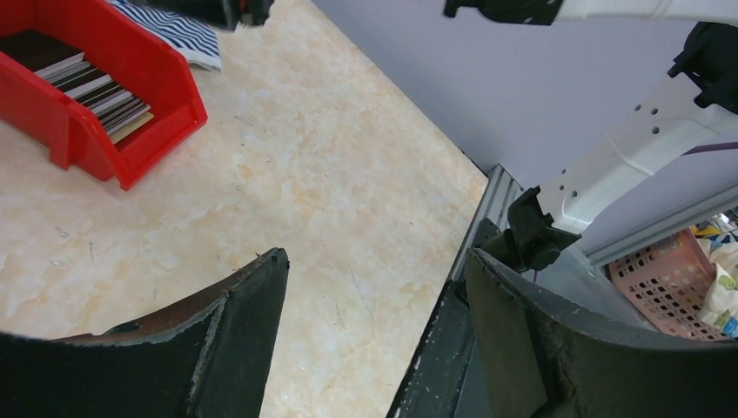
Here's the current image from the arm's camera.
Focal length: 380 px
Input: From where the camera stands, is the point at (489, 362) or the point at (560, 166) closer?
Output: The point at (489, 362) is the nearer one.
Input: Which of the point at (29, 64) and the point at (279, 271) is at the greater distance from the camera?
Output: The point at (29, 64) sits farther back.
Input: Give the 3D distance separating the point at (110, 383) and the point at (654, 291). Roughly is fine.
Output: roughly 97 centimetres
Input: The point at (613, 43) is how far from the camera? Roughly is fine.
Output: It's 63 centimetres away.
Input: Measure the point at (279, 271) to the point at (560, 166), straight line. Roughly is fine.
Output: About 77 centimetres, straight-line.
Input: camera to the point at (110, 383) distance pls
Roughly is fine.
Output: It's about 5 centimetres away.
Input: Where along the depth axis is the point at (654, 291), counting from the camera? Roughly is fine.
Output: About 78 centimetres from the camera.
